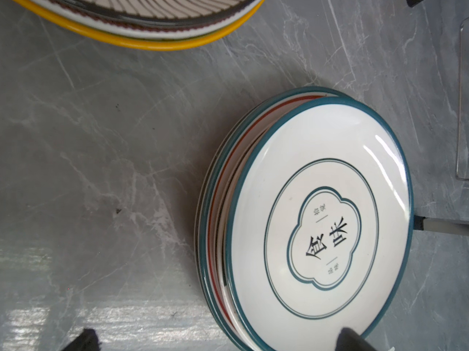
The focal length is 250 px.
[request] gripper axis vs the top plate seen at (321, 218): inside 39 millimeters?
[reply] No.
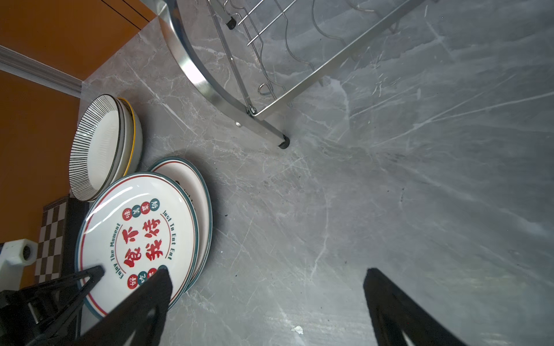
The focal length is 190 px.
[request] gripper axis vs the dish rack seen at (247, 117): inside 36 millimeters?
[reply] No.
